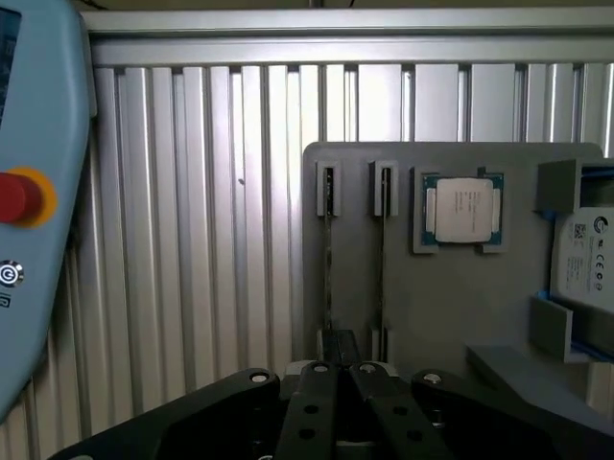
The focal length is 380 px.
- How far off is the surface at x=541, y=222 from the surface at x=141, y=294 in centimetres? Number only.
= 29.0
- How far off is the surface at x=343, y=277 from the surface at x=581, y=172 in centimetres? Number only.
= 16.4
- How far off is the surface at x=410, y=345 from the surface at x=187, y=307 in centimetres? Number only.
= 16.3
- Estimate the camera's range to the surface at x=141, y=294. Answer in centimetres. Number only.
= 27.4
